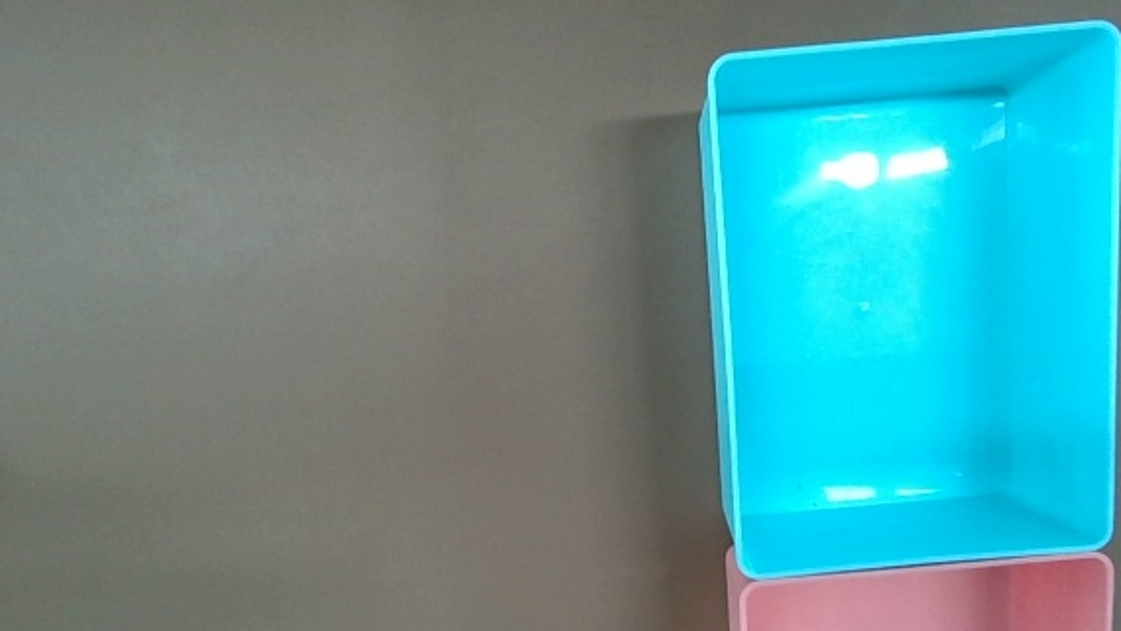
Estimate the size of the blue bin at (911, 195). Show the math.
Real size ≈ 32.3 cm
Opposite edges: (907, 37), (939, 561)
Apparent size = sqrt((939 - 907)^2 + (561 - 37)^2) = 525 px
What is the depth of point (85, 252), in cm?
55.3
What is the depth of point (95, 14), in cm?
52.9
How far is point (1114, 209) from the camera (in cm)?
45.0
